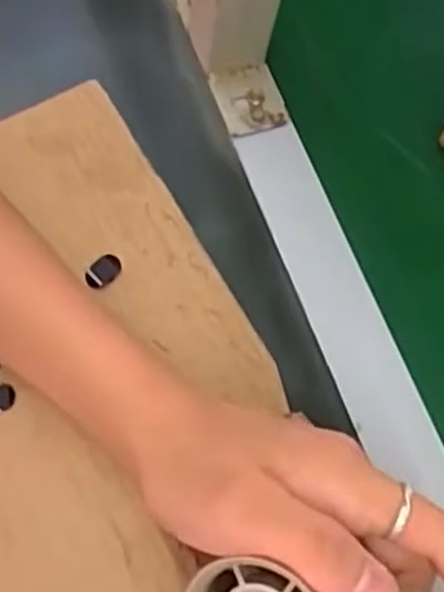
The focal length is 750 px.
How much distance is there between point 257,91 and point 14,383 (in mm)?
219

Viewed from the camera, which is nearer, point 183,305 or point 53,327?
point 53,327

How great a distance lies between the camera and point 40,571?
0.352m

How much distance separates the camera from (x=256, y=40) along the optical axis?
1.382 feet

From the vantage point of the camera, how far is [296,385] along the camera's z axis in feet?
1.350

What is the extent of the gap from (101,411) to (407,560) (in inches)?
5.31

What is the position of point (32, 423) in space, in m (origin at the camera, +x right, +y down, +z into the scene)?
(-0.091, 0.060, 0.369)

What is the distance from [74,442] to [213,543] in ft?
0.354

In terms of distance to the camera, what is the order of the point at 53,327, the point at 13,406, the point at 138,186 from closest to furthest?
1. the point at 53,327
2. the point at 13,406
3. the point at 138,186

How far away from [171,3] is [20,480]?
0.978 ft

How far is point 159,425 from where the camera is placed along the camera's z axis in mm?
308

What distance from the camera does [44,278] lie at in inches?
13.42

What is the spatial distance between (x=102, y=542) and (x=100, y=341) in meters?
0.095

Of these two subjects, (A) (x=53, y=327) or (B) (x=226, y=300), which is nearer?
(A) (x=53, y=327)

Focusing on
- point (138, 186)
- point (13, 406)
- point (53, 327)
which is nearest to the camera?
point (53, 327)

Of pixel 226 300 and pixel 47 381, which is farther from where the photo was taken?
pixel 226 300

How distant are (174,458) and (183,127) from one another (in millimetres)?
216

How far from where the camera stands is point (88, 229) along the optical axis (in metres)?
0.406

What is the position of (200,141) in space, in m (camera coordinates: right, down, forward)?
(-0.012, -0.090, 0.429)

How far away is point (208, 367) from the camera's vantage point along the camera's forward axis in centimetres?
39.3

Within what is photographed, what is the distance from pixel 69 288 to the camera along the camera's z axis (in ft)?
1.121

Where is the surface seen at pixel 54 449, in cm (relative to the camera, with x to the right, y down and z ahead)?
(-8.0, 7.2, 36.7)

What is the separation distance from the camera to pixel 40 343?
335mm
